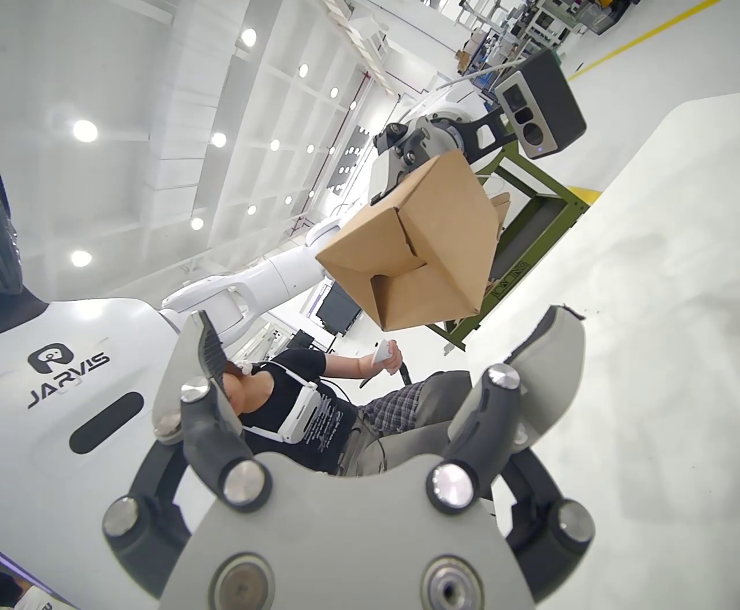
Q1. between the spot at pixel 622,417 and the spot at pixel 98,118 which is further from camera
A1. the spot at pixel 98,118

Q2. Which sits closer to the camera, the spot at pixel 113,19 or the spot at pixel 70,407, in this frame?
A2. the spot at pixel 70,407

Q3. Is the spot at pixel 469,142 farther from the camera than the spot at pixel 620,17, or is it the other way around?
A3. the spot at pixel 620,17

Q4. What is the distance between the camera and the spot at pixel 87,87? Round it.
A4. 8 feet

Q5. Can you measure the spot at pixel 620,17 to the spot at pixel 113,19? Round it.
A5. 15 feet

